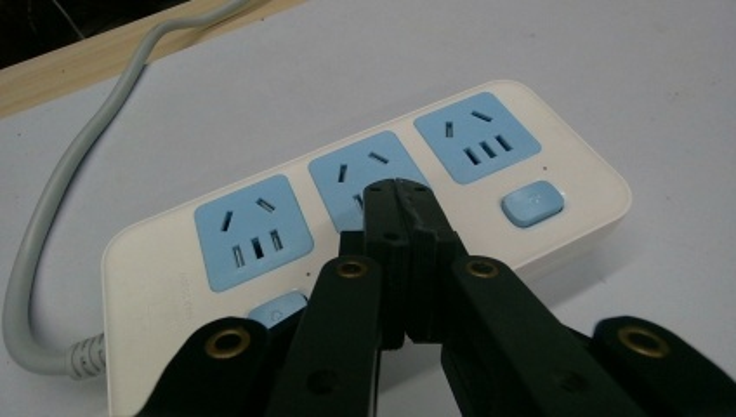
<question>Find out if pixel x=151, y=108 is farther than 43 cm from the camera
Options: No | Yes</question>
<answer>No</answer>
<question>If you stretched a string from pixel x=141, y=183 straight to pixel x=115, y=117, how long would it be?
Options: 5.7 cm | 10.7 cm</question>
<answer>5.7 cm</answer>
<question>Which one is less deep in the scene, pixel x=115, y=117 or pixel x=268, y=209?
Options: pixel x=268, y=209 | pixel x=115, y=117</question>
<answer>pixel x=268, y=209</answer>
